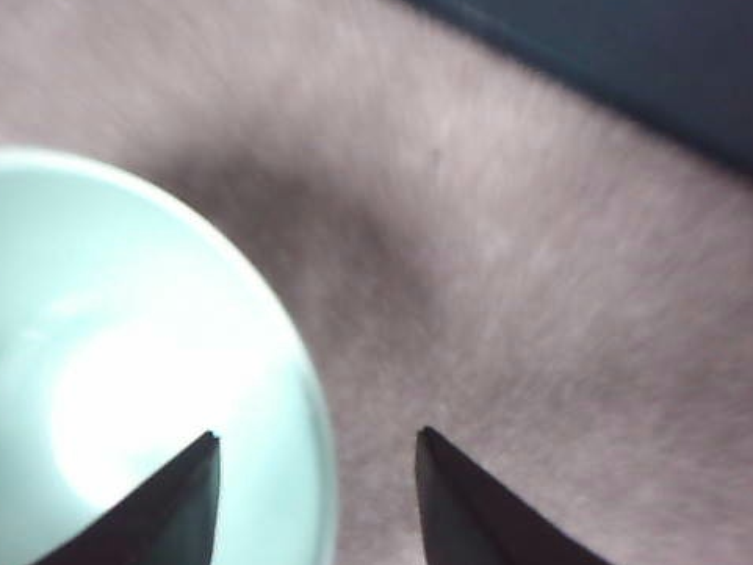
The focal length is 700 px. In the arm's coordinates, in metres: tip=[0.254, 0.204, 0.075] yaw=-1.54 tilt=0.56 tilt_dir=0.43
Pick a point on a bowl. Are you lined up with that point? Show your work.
Bowl: pixel (38, 412)
Spot straight below the gripper: (334, 447)
Error right in the image ≈ -0.084 m
Error up in the image ≈ 0.004 m
Image right, in the arm's axes = (cos(yaw), sin(yaw)) = (cos(-1.54), sin(-1.54)) = (0.031, -1.000)
Image up, in the arm's axes = (-sin(yaw), cos(yaw)) = (1.000, 0.031)
Move = error right · image right + error up · image up = -0.084 · (0.031, -1.000) + 0.004 · (1.000, 0.031) = (0.001, 0.084) m
Target = tip + move = (0.254, 0.204) + (0.001, 0.084) = (0.255, 0.288) m
Distance to move = √(0.001² + 0.084²) = 0.084 m
Lined up (within 0.02 m)? 0.084 ≥ 0.02, so no
